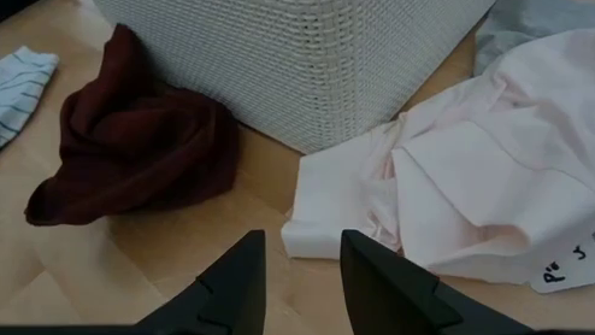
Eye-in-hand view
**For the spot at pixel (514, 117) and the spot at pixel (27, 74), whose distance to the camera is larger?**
the spot at pixel (27, 74)

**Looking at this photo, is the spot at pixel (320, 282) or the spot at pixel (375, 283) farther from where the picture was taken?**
the spot at pixel (320, 282)

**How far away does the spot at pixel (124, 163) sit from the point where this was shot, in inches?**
9.9 inches

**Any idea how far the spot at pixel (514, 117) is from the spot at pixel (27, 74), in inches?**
17.8 inches

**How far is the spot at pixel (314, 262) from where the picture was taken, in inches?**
9.2 inches

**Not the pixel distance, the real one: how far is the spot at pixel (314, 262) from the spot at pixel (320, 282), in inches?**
0.5 inches

